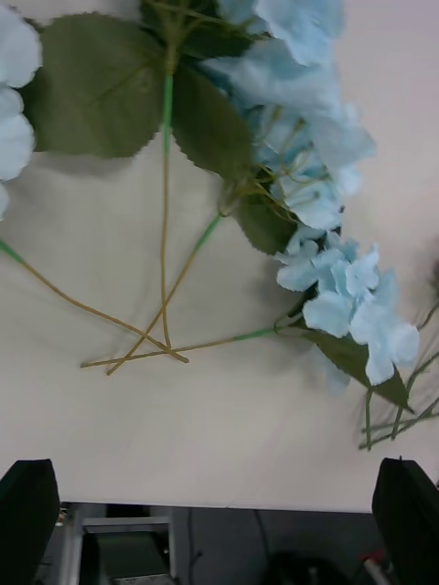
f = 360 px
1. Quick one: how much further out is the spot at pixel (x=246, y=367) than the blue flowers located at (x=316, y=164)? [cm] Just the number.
12.6
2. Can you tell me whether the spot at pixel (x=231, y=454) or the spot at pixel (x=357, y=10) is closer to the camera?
spot at pixel (x=357, y=10)
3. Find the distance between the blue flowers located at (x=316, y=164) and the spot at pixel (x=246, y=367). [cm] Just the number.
21.7
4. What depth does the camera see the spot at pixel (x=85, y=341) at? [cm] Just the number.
30.6
